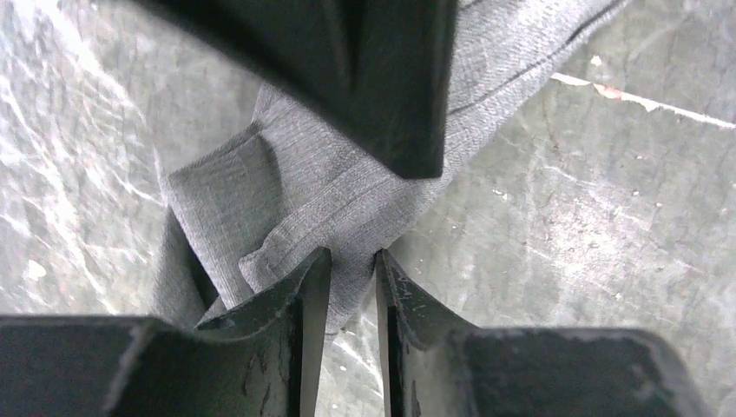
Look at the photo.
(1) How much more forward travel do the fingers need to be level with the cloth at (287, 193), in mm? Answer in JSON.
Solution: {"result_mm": 27}
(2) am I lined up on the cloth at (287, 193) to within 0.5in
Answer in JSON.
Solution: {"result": false}
